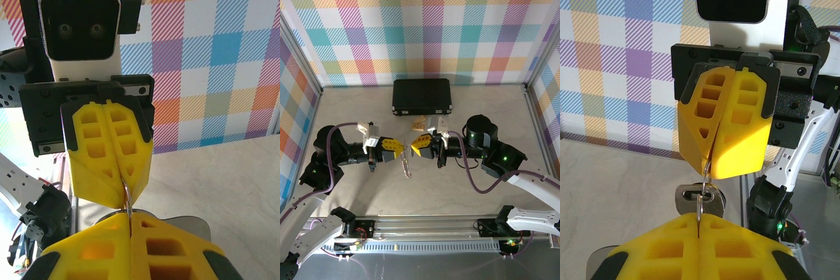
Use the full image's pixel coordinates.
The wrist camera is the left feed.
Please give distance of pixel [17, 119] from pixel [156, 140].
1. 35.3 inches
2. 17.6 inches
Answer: 2
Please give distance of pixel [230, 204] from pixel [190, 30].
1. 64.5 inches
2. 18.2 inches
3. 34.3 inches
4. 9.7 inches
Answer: 2
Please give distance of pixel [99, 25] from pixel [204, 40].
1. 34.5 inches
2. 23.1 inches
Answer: 2
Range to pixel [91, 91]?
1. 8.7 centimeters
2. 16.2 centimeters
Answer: 2
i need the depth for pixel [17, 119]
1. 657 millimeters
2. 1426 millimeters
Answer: 1
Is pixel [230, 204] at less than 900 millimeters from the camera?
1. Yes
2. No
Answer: 1
